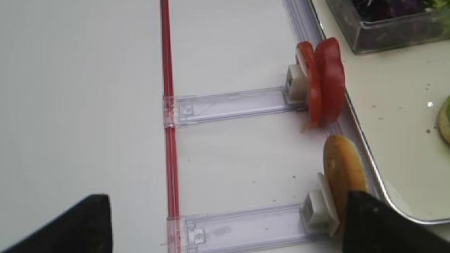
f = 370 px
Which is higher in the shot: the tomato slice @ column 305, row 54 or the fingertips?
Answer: the tomato slice @ column 305, row 54
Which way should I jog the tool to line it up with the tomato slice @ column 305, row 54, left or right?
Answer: right
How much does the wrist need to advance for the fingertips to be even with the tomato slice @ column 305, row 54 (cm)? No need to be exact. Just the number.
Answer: 27
